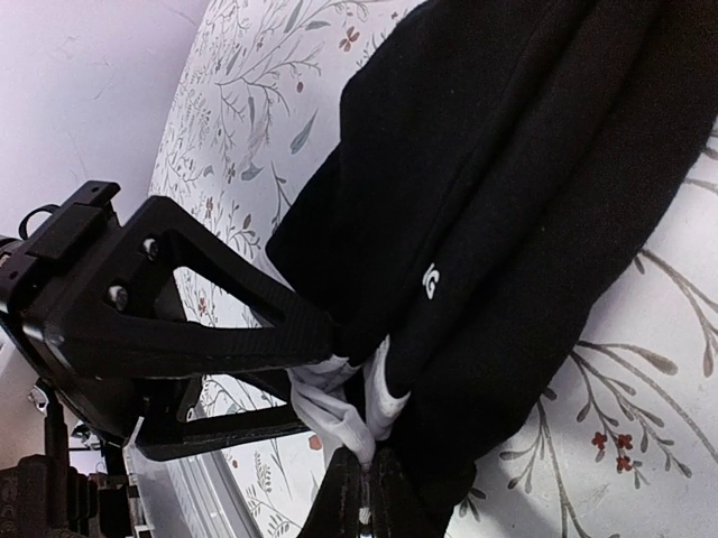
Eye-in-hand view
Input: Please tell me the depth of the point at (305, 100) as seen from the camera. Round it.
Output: 18 centimetres
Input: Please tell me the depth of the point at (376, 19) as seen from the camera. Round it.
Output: 15 centimetres
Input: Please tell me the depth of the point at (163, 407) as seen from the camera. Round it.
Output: 13 centimetres
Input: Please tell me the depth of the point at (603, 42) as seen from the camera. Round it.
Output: 6 centimetres
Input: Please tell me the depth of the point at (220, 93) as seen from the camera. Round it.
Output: 31 centimetres
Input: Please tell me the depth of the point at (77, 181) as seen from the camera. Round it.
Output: 52 centimetres
